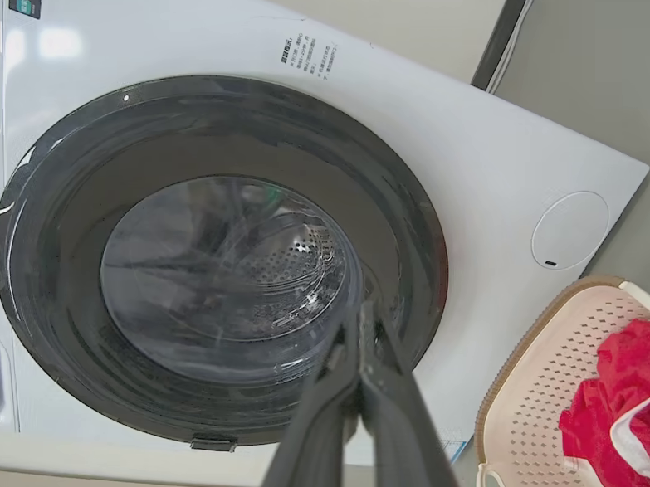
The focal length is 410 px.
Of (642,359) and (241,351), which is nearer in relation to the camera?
(642,359)

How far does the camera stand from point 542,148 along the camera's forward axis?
1.660 ft

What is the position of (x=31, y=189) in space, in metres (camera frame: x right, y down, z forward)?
(-0.288, -0.052, 0.423)

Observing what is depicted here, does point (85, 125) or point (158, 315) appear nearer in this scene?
point (85, 125)

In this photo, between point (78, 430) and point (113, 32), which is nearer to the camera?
point (113, 32)

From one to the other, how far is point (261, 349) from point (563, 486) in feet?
1.490

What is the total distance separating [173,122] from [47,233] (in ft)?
0.606

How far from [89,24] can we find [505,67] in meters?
0.945

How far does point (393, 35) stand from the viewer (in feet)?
3.278

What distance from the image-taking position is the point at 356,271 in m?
0.528

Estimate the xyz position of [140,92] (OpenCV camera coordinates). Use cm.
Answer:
(-16.8, -13.8, 39.7)

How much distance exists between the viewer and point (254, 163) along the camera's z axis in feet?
1.453

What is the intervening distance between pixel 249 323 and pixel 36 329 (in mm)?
253

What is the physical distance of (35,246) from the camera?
45.2cm

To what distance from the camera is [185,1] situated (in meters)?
0.400

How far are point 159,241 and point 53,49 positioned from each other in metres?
0.213

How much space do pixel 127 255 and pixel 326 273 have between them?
243mm

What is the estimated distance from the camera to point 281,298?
1.911 feet

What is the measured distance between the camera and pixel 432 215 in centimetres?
47.8

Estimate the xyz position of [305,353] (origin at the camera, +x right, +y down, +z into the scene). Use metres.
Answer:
(-0.029, 0.162, 0.589)

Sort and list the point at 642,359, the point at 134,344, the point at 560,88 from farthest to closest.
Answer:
the point at 560,88
the point at 134,344
the point at 642,359

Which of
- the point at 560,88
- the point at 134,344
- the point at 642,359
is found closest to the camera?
the point at 642,359

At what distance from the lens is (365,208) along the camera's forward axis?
471 mm
